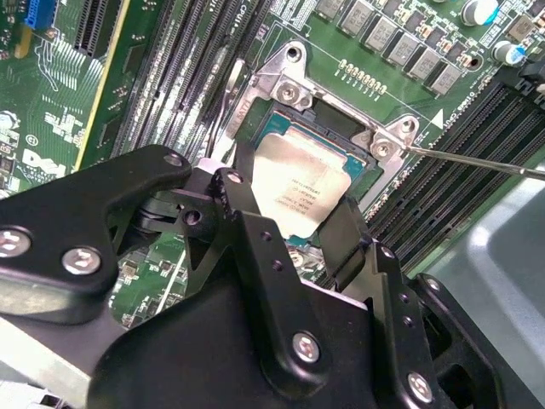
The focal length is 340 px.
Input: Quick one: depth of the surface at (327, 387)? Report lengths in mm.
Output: 64mm
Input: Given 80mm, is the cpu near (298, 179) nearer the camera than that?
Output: no
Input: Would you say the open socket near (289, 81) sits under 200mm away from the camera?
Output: yes
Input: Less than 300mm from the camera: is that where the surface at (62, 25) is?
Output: yes
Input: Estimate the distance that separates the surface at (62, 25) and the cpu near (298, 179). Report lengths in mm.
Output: 108mm
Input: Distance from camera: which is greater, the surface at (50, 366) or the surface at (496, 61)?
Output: the surface at (496, 61)
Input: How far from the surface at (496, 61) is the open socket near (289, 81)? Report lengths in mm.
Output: 80mm
